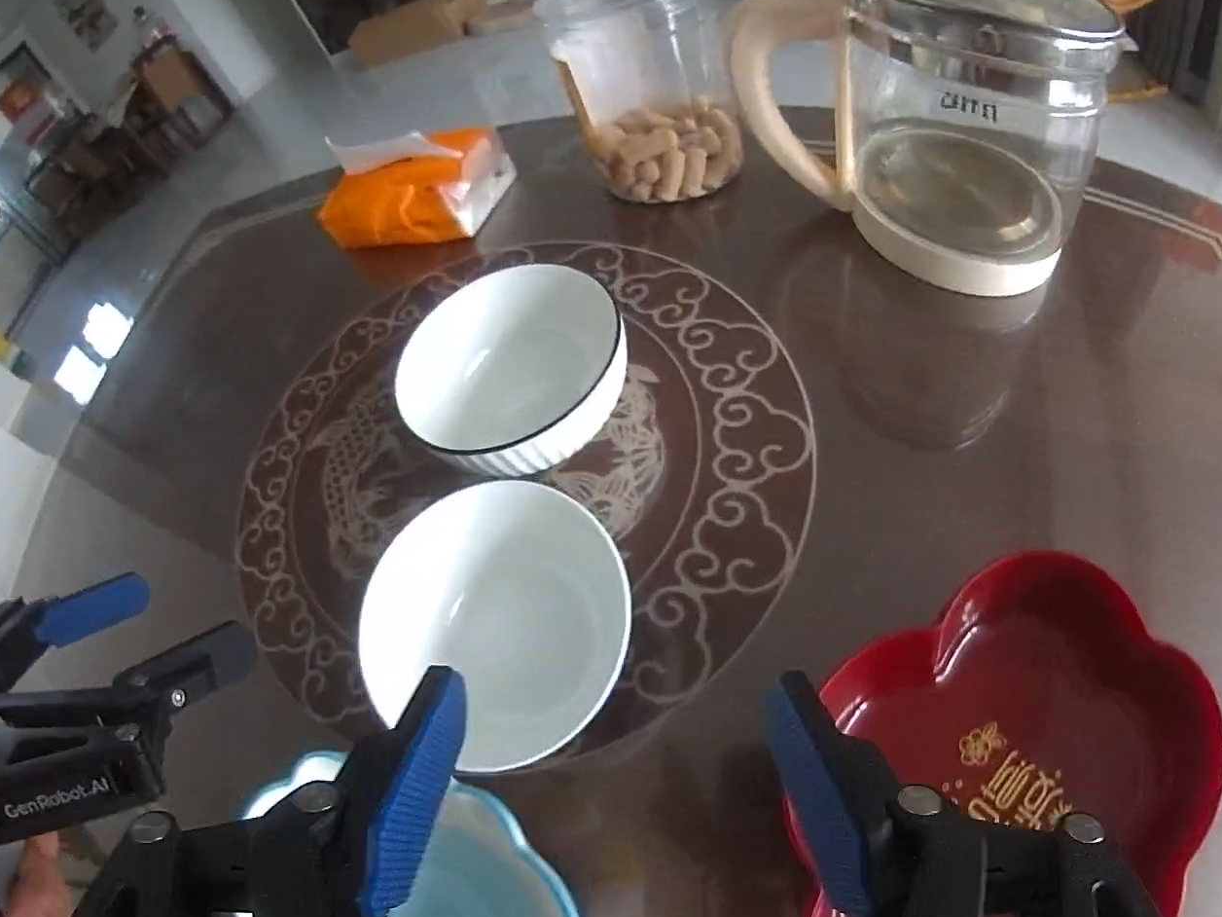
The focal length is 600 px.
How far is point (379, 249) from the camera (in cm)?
43.4
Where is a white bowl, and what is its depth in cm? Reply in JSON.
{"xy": [512, 373], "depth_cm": 30.7}
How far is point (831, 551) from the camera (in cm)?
24.8
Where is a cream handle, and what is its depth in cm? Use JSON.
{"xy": [776, 18], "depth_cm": 20.9}
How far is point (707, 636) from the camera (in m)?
0.248
